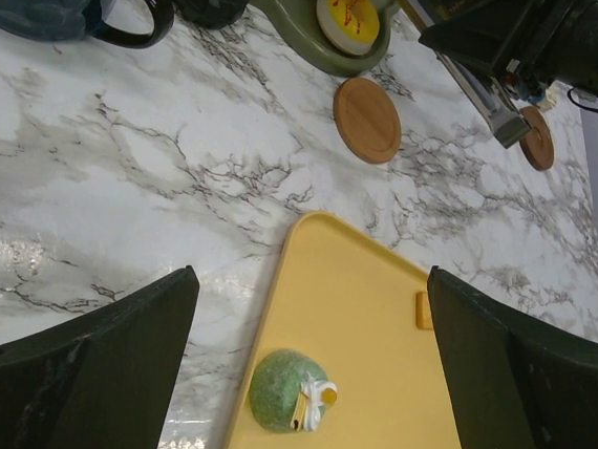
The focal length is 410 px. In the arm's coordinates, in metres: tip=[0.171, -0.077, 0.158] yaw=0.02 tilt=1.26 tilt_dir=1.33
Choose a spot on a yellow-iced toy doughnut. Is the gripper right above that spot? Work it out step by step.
Yellow-iced toy doughnut: pixel (348, 19)
Going straight down, the gripper lands at: (171, 310)
Error right in the picture ~ 0.124 m
Error up in the picture ~ 0.275 m
Picture right, in the arm's axes = (cos(yaw), sin(yaw)) = (cos(0.02), sin(0.02)) = (1.000, 0.020)
Picture up, in the arm's axes = (-sin(yaw), cos(yaw)) = (-0.020, 1.000)
Move = error right * picture right + error up * picture up = 0.124 * (1.000, 0.020) + 0.275 * (-0.020, 1.000) = (0.118, 0.277) m
Goal = tip + move = (0.171, -0.077) + (0.118, 0.277) = (0.289, 0.200) m
Distance to move = sqrt(0.118**2 + 0.277**2) = 0.301 m
Lined up (within 0.02 m)? 0.301 >= 0.02, so no
